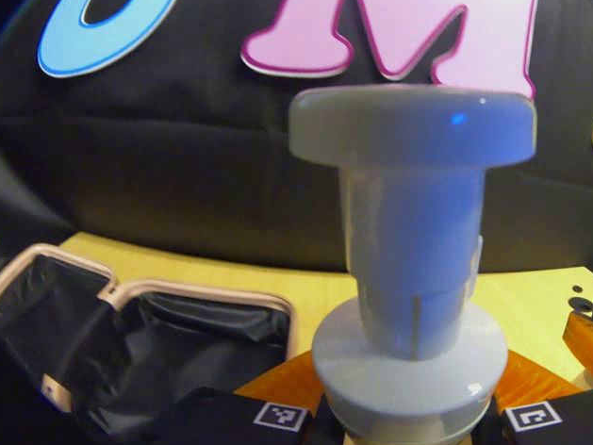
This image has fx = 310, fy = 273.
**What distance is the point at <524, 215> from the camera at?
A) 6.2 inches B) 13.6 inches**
B)

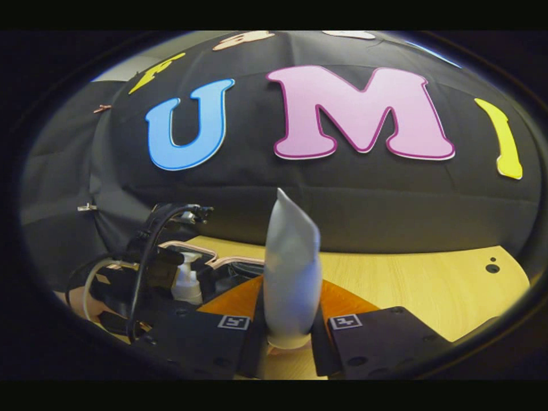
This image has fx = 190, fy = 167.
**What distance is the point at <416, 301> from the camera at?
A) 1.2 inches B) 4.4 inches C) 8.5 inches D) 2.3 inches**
C)

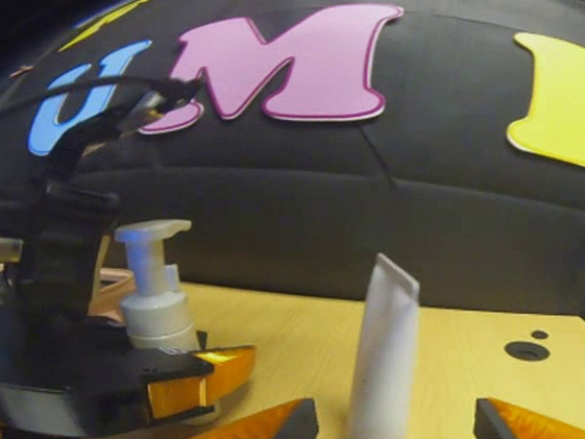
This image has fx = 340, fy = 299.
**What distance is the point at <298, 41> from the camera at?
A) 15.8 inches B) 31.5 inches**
A)

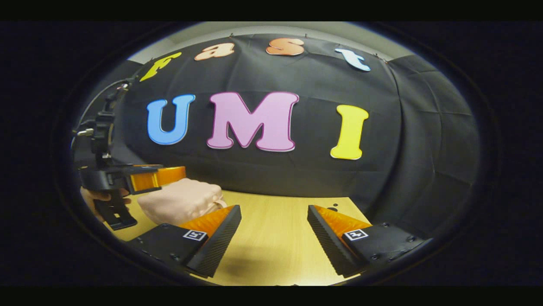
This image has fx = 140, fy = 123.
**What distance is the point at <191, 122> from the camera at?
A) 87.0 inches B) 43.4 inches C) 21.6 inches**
C)

